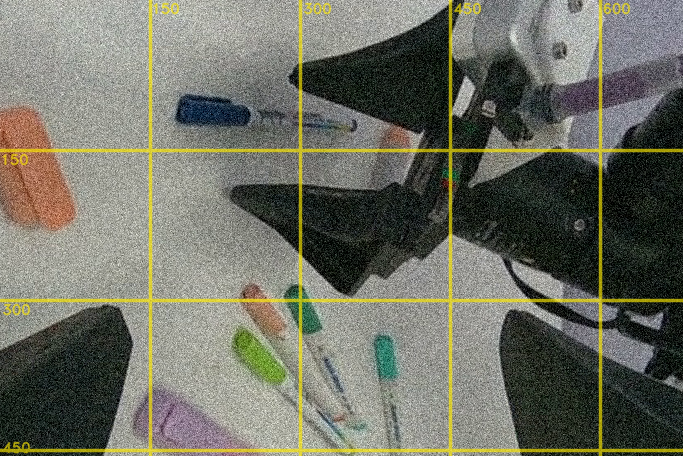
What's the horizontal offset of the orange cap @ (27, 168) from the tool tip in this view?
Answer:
Left by 10.5 centimeters
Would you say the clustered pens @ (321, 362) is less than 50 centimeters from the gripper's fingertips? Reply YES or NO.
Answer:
YES
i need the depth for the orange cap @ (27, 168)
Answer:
22.9 centimeters
